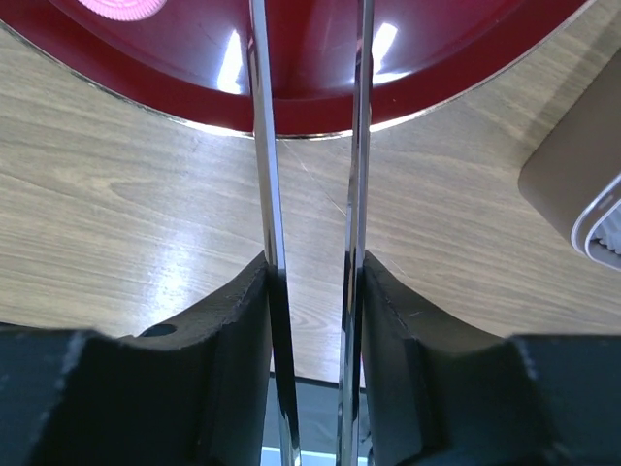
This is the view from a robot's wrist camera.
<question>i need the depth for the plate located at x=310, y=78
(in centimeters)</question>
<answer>That's 18.1 centimeters.</answer>
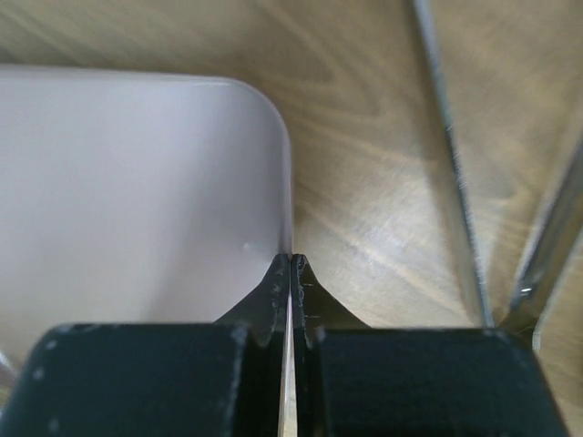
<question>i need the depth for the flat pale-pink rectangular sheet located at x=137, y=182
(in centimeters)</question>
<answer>That's 15.4 centimeters.</answer>
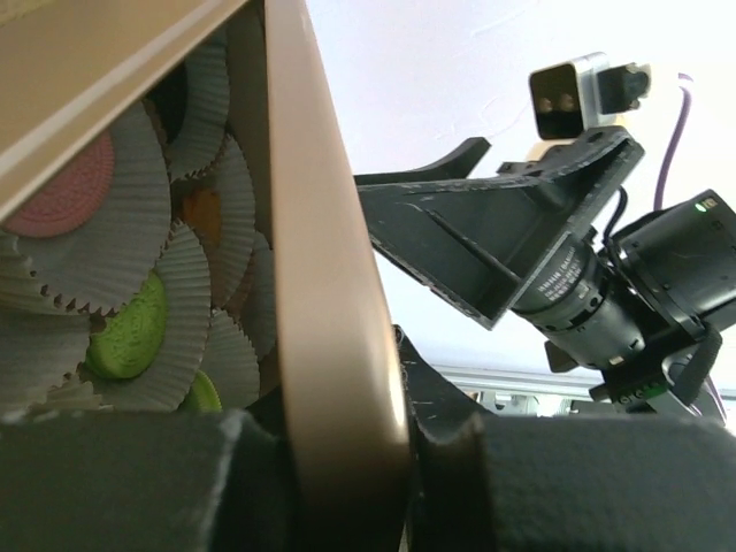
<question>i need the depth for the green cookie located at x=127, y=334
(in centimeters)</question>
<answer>That's 16.9 centimeters.</answer>
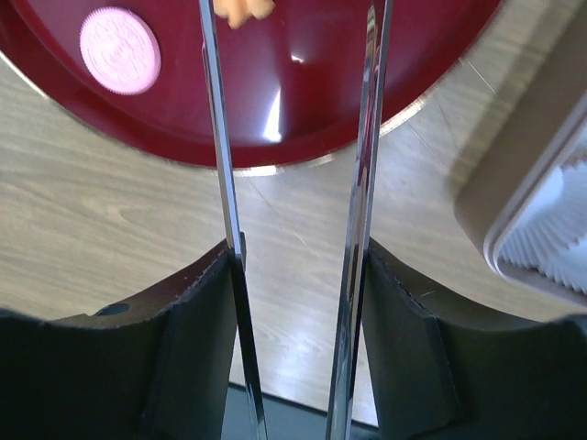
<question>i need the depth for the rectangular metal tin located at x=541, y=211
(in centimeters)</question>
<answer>That's 22.7 centimeters.</answer>
